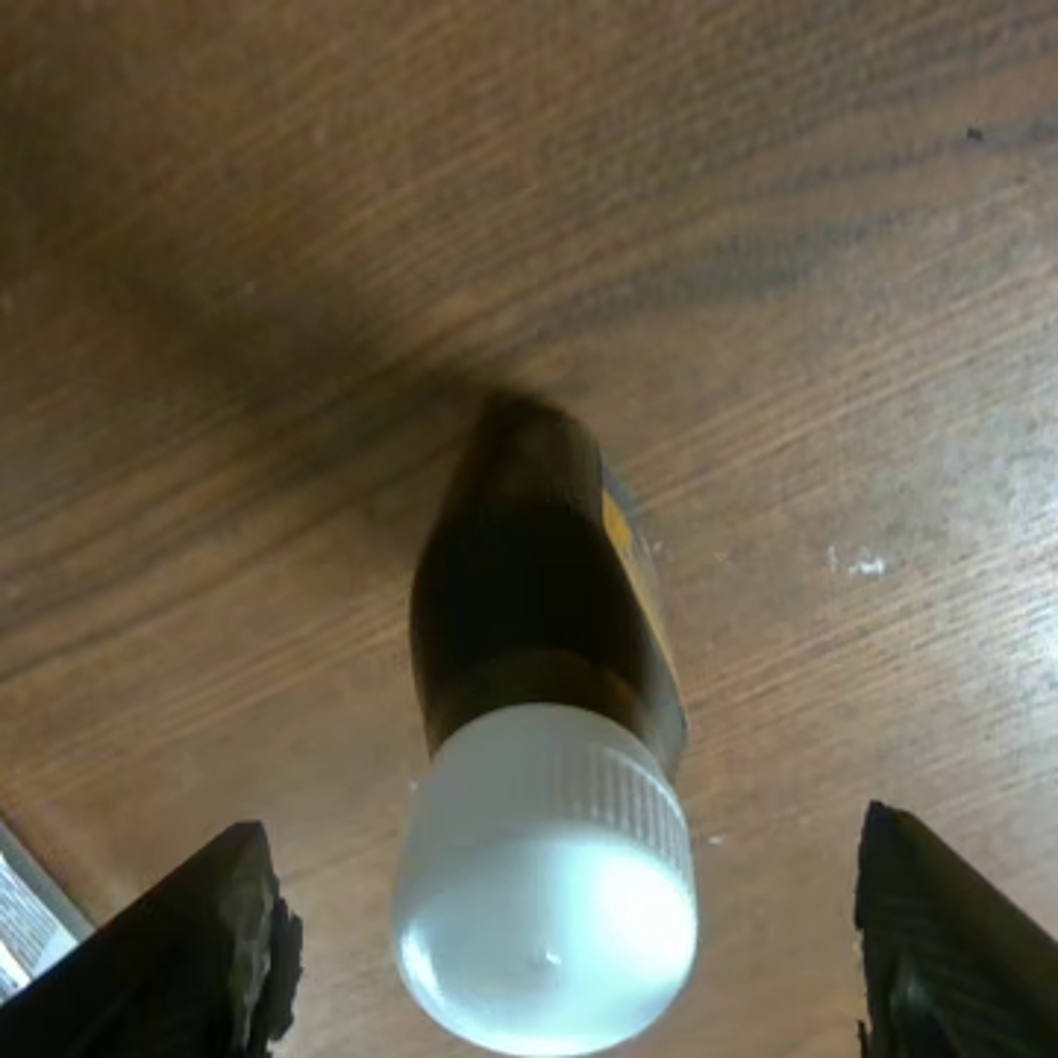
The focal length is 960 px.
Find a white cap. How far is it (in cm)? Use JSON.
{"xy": [548, 871], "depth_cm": 8.6}
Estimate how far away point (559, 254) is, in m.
0.175
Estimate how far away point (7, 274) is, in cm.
18.0
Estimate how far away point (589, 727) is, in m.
0.099
